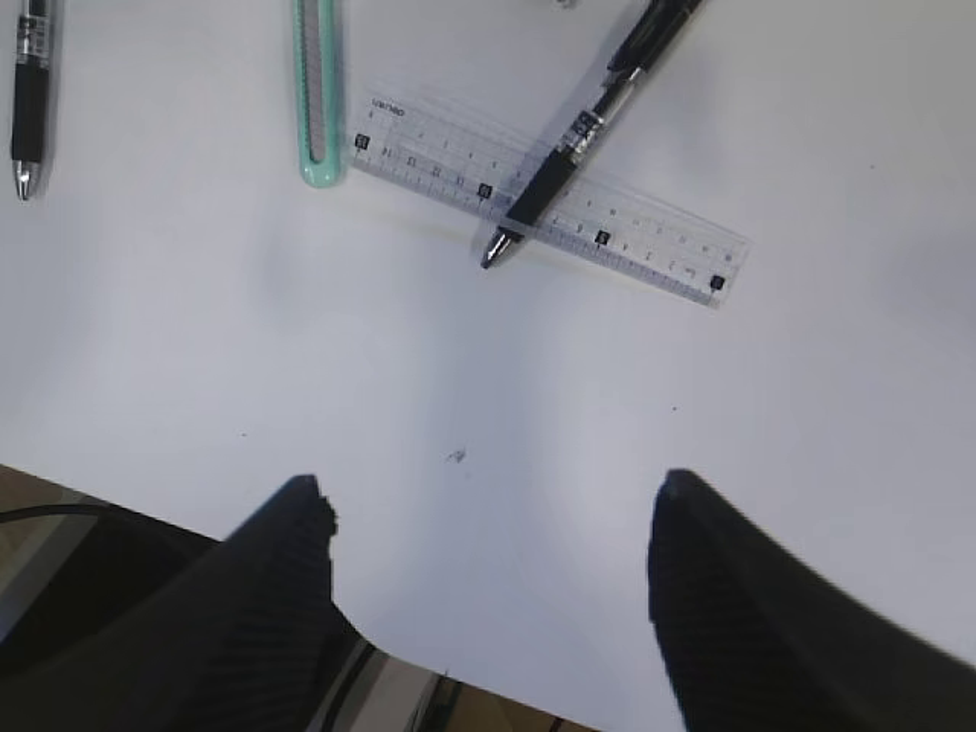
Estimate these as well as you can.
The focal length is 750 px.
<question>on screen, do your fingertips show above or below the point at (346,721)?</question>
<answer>above</answer>
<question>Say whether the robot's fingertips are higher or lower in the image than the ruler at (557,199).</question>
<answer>lower</answer>
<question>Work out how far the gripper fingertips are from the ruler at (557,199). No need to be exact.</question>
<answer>8 inches</answer>
